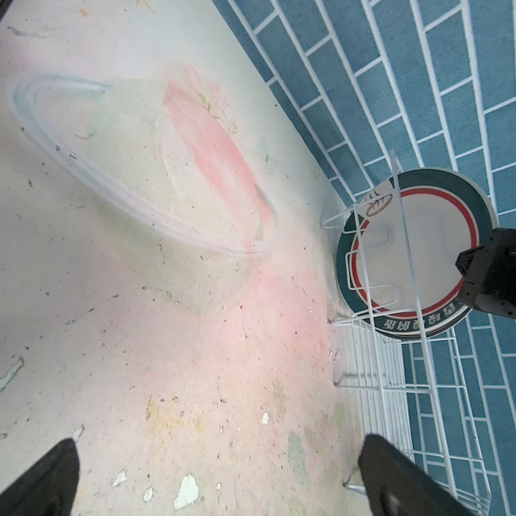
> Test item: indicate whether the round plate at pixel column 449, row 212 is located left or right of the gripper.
right
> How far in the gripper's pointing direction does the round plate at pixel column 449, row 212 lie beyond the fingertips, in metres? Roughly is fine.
roughly 0.26 metres
